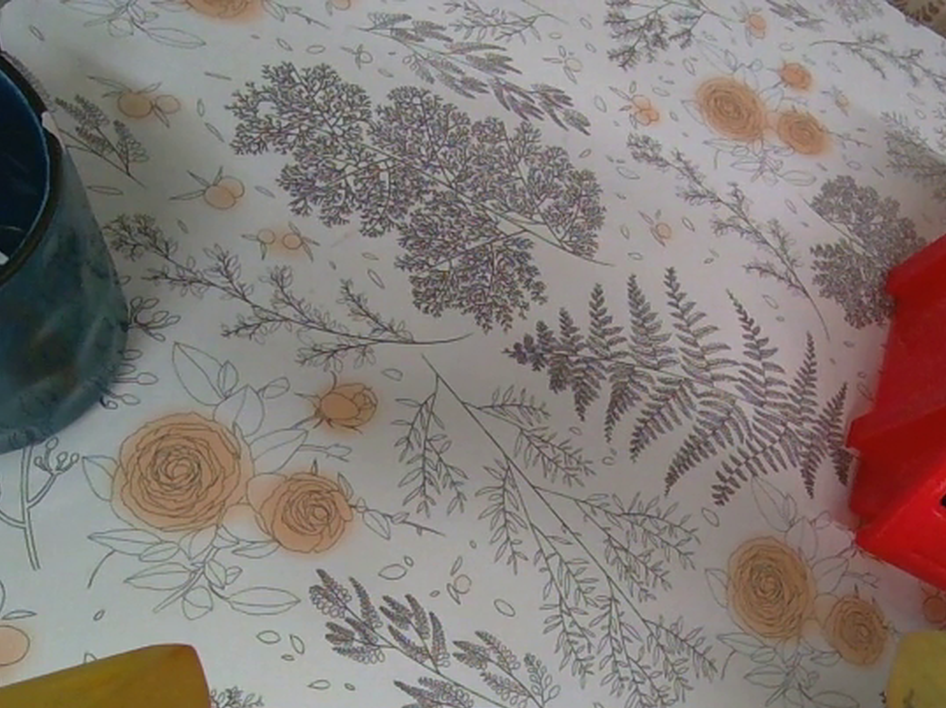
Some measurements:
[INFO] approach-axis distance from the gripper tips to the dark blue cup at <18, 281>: 7.6 cm
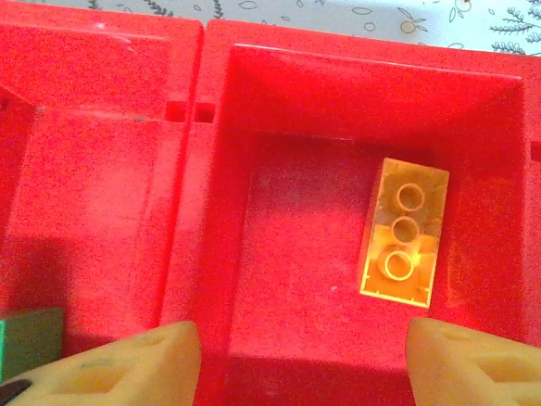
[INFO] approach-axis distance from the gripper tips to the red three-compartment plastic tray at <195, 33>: 6.6 cm
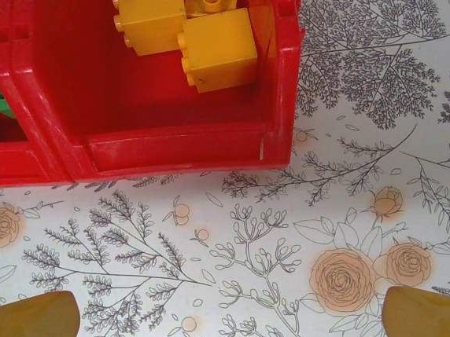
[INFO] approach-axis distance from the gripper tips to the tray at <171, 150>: 8.5 cm
